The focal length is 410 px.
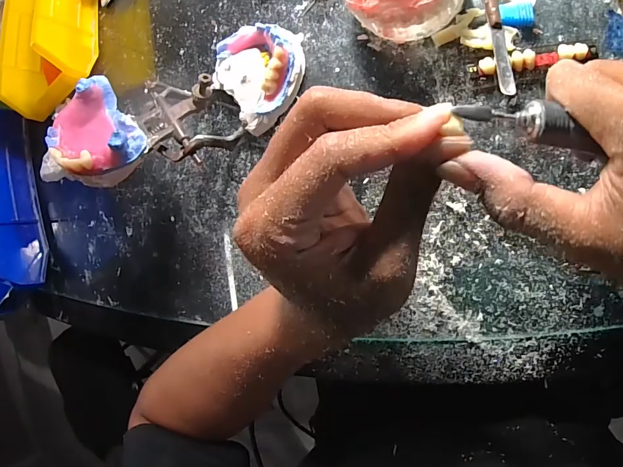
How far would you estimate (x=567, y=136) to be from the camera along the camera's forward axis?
0.12m

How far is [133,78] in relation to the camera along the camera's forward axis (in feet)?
1.05

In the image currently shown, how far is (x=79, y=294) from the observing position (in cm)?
38.5

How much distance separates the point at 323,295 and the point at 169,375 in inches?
6.79

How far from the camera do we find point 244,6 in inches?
10.66

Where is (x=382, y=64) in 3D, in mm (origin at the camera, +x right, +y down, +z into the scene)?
(42, -105, 234)

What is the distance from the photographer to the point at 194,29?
29.1 cm

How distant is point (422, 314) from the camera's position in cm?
24.3

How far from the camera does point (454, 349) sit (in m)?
0.24

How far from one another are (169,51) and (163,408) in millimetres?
275

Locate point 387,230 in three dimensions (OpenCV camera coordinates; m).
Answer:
(0.028, -0.001, 0.146)

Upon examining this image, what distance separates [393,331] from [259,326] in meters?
0.09

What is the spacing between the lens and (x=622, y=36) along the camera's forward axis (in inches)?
6.70

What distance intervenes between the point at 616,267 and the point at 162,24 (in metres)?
0.36

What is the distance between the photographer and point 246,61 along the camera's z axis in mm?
255

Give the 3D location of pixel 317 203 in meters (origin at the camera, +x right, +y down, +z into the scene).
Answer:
(0.002, -0.010, 0.134)
